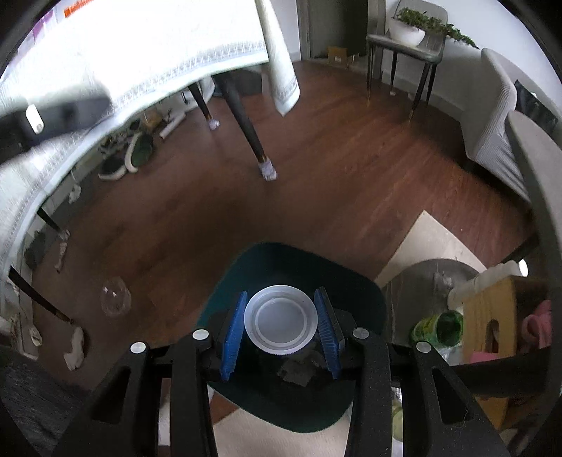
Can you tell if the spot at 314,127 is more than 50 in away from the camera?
nope
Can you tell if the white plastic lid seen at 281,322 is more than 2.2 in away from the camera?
yep
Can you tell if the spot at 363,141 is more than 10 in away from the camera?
yep
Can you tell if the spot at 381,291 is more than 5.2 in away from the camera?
yep
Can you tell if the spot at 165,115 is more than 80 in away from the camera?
nope
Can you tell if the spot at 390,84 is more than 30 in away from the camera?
yep
